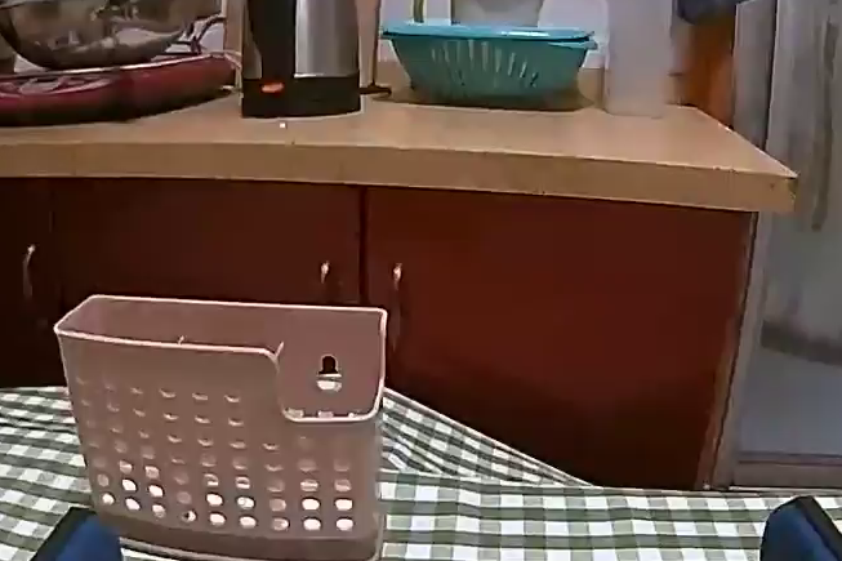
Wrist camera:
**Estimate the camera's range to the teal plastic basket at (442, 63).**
38.9 in.

